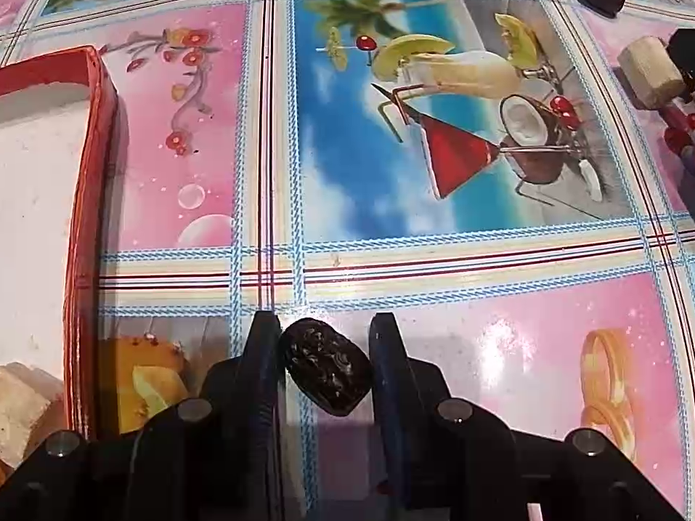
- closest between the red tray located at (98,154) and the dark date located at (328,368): the dark date
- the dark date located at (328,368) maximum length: 3 centimetres
